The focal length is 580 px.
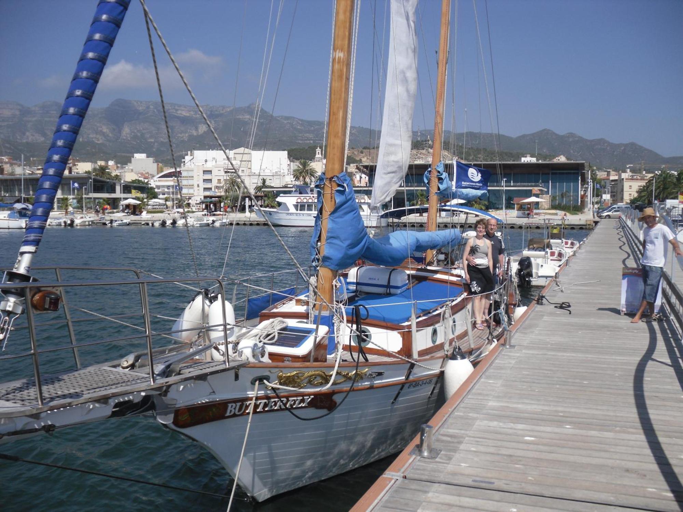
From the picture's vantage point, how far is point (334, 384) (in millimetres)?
7414

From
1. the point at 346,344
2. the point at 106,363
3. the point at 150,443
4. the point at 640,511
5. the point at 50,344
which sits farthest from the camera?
the point at 50,344

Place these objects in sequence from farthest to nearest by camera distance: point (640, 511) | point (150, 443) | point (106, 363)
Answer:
point (150, 443), point (106, 363), point (640, 511)

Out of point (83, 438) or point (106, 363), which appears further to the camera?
point (83, 438)

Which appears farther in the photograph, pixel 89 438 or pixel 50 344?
pixel 50 344

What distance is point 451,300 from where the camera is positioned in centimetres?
1102

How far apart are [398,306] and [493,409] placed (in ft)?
10.3

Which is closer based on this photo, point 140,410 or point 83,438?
point 140,410

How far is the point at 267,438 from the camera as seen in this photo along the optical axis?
7.12 m

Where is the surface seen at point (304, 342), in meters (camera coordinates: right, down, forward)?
(-0.48, 1.13, 7.52)

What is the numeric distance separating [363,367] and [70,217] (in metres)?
81.6

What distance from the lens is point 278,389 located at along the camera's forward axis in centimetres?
686

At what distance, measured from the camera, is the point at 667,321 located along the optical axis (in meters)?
11.5

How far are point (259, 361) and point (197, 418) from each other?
0.98 metres

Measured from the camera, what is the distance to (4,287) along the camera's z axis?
4.33 m

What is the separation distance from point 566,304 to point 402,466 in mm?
9452

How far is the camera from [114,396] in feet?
16.0

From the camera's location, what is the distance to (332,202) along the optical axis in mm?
8680

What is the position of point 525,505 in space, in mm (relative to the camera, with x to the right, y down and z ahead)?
(1555, 2106, 4887)

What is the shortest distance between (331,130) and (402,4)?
16.1 feet

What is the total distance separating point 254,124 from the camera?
11.4m

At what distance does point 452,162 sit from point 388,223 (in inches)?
96.4

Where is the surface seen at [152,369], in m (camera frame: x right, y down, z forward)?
(-1.68, 1.01, 5.15)
